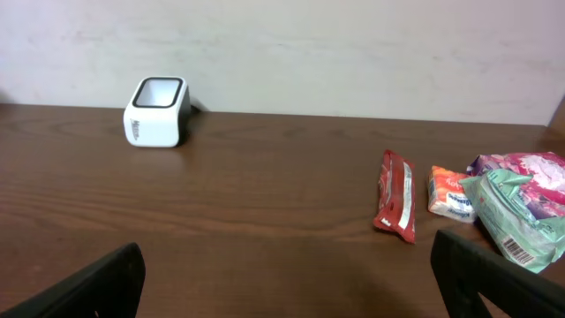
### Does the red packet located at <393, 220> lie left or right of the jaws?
right

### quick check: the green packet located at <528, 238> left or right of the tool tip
right

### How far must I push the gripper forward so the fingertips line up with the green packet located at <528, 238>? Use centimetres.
14.5cm

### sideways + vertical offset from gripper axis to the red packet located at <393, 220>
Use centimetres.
right: 12.6cm; down: 12.5cm

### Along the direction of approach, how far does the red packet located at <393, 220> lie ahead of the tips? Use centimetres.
19.1cm

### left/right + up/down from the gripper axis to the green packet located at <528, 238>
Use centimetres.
right: 23.7cm; down: 11.1cm

